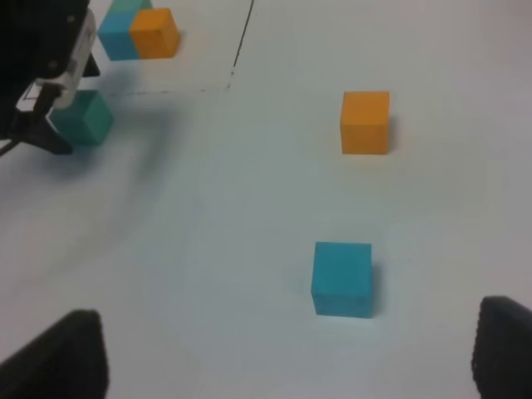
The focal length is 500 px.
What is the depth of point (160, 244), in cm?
44.8
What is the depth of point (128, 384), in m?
0.375
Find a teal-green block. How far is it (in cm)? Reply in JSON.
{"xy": [84, 119], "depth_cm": 51.0}
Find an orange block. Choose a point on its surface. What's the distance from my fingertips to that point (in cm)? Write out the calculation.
Where the fingertips would meet: at (283, 331), depth ≈ 12.0 cm
Orange block: at (365, 122), depth ≈ 43.3 cm
Ahead = object depth - fingertip depth = 43.3 - 12.0 = 31.3 cm
Right of the fingertips ≈ 8.3 cm
Down from the fingertips ≈ -10.0 cm
Straight-line distance = √(ahead² + right² + down²) = √(31.3² + 8.3² + (-10.0)²) = 33.9 cm
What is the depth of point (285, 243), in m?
0.424
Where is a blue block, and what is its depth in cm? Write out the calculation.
Position in the image: (341, 280)
Edges: (341, 316), (344, 243)
Size in pixels = √((344 - 341)² + (316 - 243)²) = 73 px
Physical size ≈ 5.4 cm
Distance = focal length · physical size / size in pixels = 500 · 5.4 / 73 = 37.0 cm
